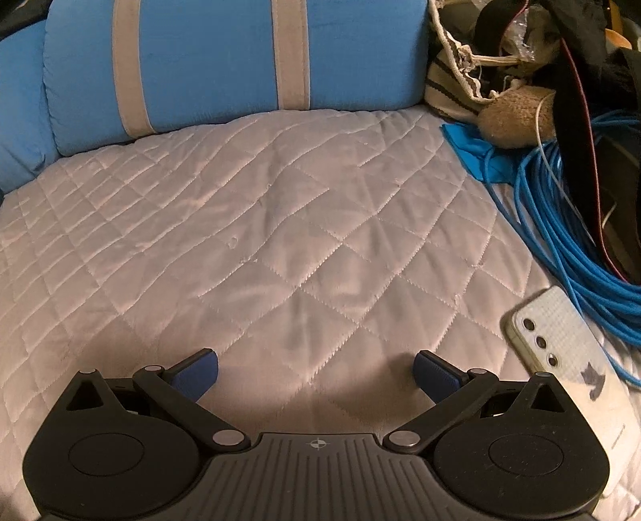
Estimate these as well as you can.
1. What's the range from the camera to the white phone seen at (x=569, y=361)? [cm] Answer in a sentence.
Measured from the camera, the white phone seen at (x=569, y=361) is 14.1 cm away.
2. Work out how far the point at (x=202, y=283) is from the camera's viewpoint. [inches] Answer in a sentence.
Along the camera's viewing axis, the point at (x=202, y=283) is 7.5 in out.
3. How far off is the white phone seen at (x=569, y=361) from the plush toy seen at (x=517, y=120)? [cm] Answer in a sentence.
A string stretched from the plush toy seen at (x=517, y=120) to the white phone seen at (x=569, y=361) would measure 25.3 cm.
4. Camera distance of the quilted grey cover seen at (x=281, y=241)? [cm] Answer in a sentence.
From the viewpoint of this photo, the quilted grey cover seen at (x=281, y=241) is 21.0 cm away.
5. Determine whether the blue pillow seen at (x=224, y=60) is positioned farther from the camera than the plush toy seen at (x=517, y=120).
yes
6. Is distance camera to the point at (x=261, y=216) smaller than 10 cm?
no
